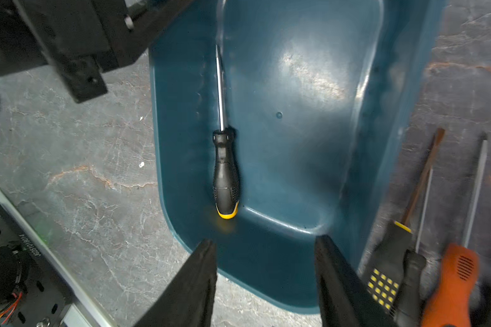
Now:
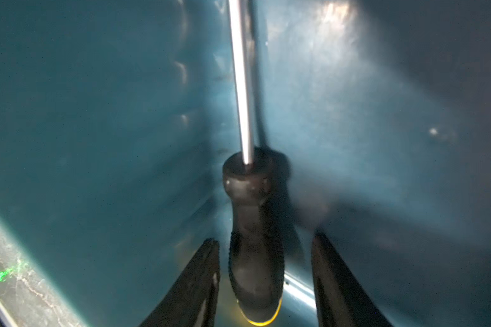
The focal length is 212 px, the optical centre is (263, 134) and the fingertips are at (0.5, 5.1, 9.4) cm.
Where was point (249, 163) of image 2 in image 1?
[222, 130]
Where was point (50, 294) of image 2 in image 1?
[97, 238]
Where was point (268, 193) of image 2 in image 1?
[229, 141]
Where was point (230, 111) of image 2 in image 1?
[217, 113]
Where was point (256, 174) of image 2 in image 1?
[225, 133]
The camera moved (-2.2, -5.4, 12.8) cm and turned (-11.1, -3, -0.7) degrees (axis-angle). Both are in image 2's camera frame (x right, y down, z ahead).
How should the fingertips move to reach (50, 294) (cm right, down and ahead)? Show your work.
Same point in image 1: (97, 238)
Lens distortion: small
Corrected for the turn = (97, 238) rotated by (11.1, 3, 0.7) degrees = (124, 186)
Shift in y = 186 - 294 = -108 px
Pixels from centre = 186 - 134 = 52 px
Depth = (focal length × move down - pixels from centre × move ahead) / shift = (212 × (-5.4) - 52 × 12.8) / (-108) = (-1144.8 - 665.6) / (-108) = -1810.4 / (-108) = 16.8 cm
Right of the camera ≈ -16.9 cm
Down from the camera ≈ 11.9 cm
From the fingertips = (right, down, depth) - fingertips = (-16.9, 11.9, 16.8) - (0.5, 5.1, 9.4) = (-17.4, 6.8, 7.4) cm
Between the fingers? no
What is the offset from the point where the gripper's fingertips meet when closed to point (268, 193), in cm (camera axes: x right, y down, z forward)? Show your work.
Same point in image 1: (229, 141)
Lens distortion: small
Corrected for the turn = (229, 141) rotated by (11.1, 3, 0.7) degrees = (240, 99)
Shift in y = 99 - 193 = -94 px
Pixels from centre = 99 - 134 = -35 px
Depth = (focal length × move down - pixels from centre × move ahead) / shift = (212 × (-5.4) - (-35) × 12.8) / (-94) = (-1144.8 - (-448)) / (-94) = -696.8 / (-94) = 7.4 cm
Right of the camera ≈ 0.2 cm
Down from the camera ≈ 1.9 cm
From the fingertips = (right, down, depth) - fingertips = (0.2, 1.9, 7.4) - (0.5, 5.1, 9.4) = (-0.3, -3.2, -2.0) cm
Between the fingers? no
